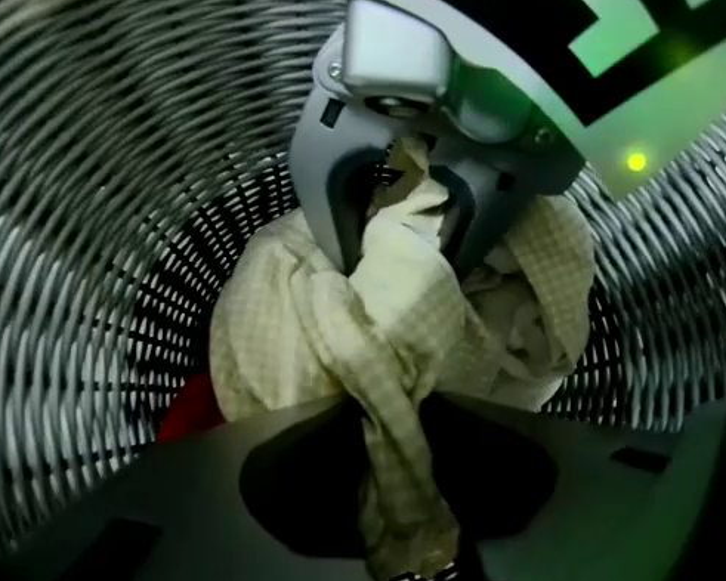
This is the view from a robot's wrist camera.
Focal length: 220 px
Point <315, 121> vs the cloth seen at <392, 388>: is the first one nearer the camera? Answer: Yes.
